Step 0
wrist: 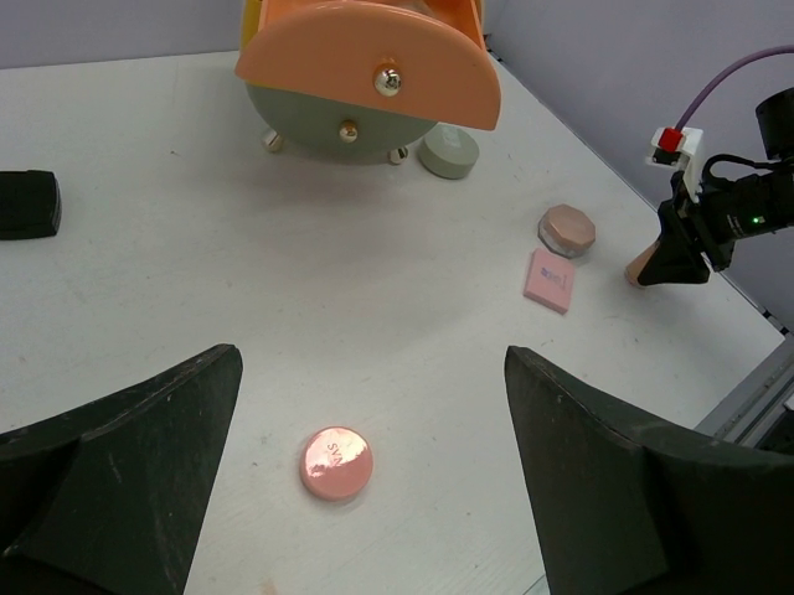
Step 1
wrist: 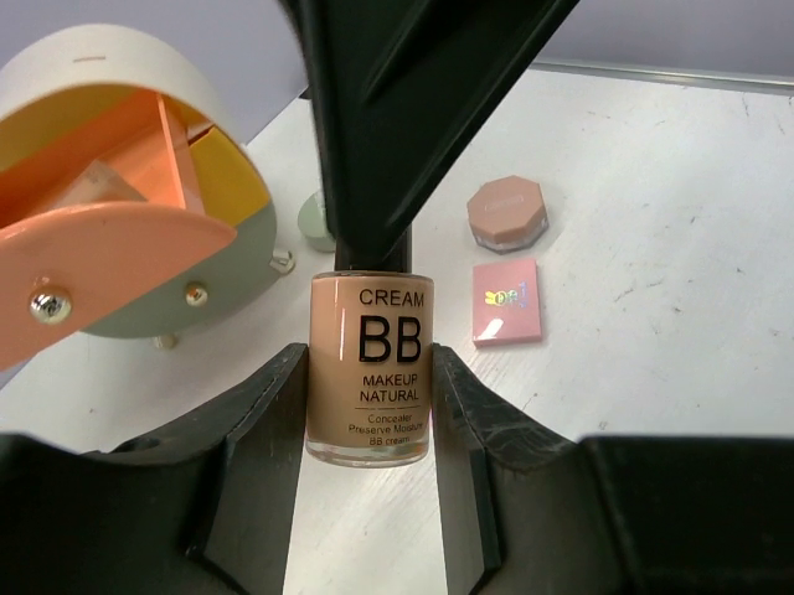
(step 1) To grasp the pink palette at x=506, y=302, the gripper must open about 0.052 metres.
